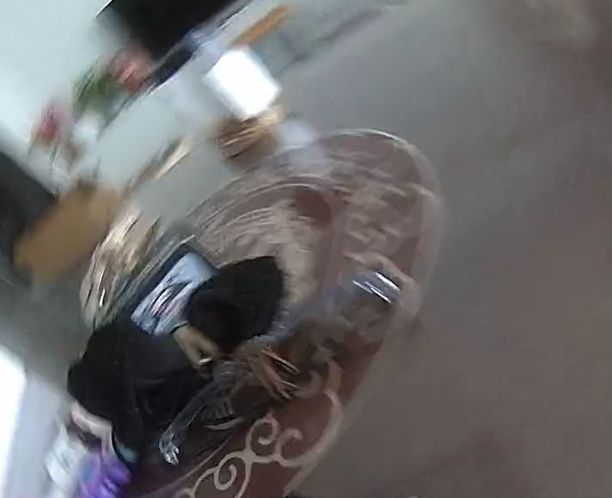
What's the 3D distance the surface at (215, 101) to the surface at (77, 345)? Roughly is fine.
Around 26 cm, point to point.

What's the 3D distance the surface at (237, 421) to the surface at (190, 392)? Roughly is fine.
Around 3 cm, point to point.

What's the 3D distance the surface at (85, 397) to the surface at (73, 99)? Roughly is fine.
Around 340 cm, point to point.

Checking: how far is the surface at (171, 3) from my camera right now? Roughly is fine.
About 282 cm from the camera.

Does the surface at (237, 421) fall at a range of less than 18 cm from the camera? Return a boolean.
False

